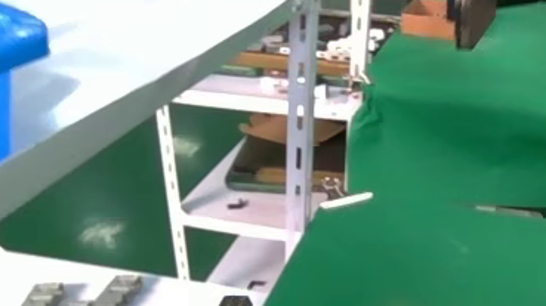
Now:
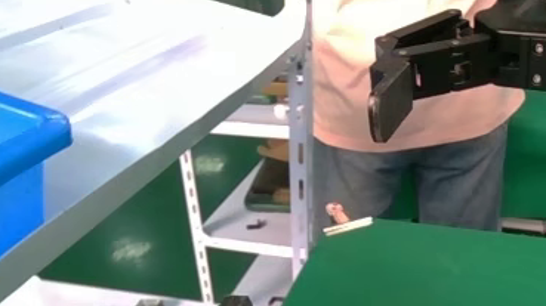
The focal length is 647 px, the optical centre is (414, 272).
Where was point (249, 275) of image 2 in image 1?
[228, 257]
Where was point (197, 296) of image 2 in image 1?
[174, 274]
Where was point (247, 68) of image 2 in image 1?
[250, 12]
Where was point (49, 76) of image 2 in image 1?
[20, 1]
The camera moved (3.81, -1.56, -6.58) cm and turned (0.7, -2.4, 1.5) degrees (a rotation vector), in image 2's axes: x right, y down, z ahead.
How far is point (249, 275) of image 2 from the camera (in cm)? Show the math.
In image 1: (228, 257)
Lens distortion: small
Corrected for the turn = (228, 257) rotated by (-0.7, 2.4, -1.5) degrees = (257, 269)
Parallax in x = 257 - 249 = 8 px, too small to triangulate
Depth by eye ≈ 192.2 cm
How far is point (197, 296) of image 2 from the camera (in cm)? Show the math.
In image 1: (174, 274)
Lens distortion: small
Corrected for the turn = (174, 274) rotated by (-0.7, 2.4, -1.5) degrees = (205, 288)
Parallax in x = 205 - 197 = 8 px, too small to triangulate
Depth by eye ≈ 204.6 cm
